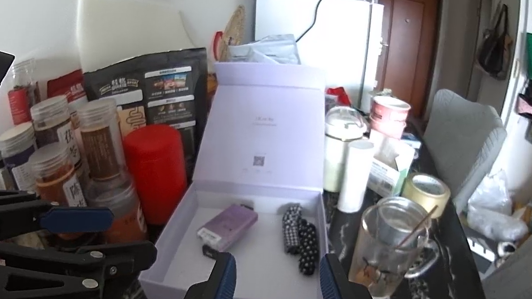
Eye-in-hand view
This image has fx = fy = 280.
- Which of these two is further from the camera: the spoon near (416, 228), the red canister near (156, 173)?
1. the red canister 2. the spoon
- 1
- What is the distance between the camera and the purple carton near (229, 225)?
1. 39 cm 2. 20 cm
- 1
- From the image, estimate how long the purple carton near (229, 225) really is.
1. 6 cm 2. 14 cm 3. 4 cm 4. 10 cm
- 4
